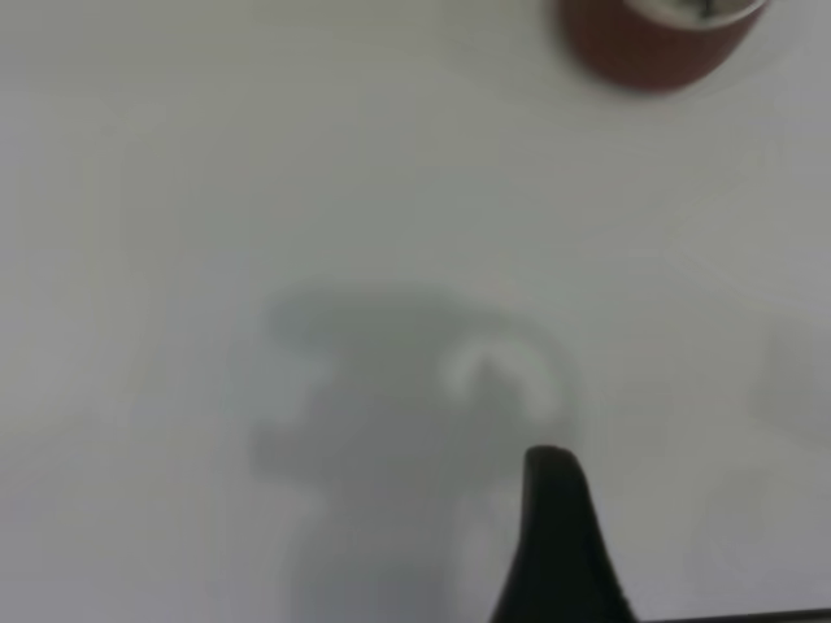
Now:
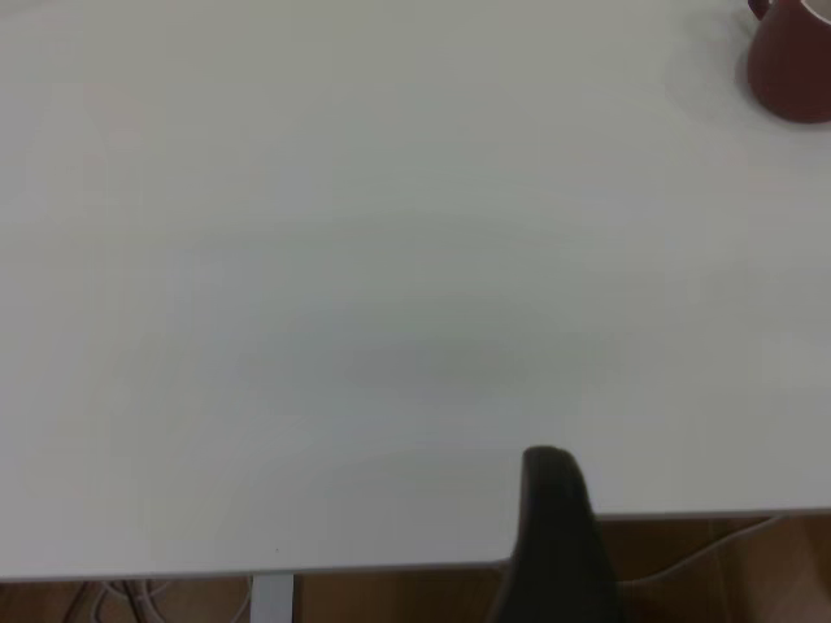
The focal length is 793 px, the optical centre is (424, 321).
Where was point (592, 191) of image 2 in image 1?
[603, 194]
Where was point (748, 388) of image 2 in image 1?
[772, 466]
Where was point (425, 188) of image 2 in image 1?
[380, 195]
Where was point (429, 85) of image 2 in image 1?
[379, 19]
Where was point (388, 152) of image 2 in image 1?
[327, 137]
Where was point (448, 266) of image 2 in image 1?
[414, 311]
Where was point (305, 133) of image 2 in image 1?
[208, 106]
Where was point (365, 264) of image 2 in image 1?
[307, 310]
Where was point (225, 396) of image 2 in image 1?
[148, 494]
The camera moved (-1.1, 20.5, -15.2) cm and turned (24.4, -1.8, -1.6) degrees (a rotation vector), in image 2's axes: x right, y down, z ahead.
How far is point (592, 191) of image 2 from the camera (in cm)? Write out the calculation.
Match in image 1: (603, 194)
Lens distortion: small
Without the rotation = (603, 194) rotated by (-24.4, 1.8, 1.6) degrees = (633, 544)
Disparity in y = 544 - 191 = 353 px
Pixels from centre = 544 - 321 = 223 px
Depth = (focal length × move down - pixels from centre × move ahead) / disparity = (793 × 20.5 - 223 × (-15.2)) / 353 = (16256.5 - (-3389.6)) / 353 = 19646.1 / 353 = 55.7 cm
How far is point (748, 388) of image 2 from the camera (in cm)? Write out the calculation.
Match in image 1: (772, 466)
Lens distortion: small
Without the rotation = (772, 466) rotated by (-24.4, 1.8, 1.6) degrees = (866, 891)
Disparity in y = 891 - 388 = 503 px
Pixels from centre = 891 - 321 = 570 px
Depth = (focal length × move down - pixels from centre × move ahead) / disparity = (793 × 20.5 - 570 × (-15.2)) / 503 = (16256.5 - (-8664)) / 503 = 24920.5 / 503 = 49.5 cm
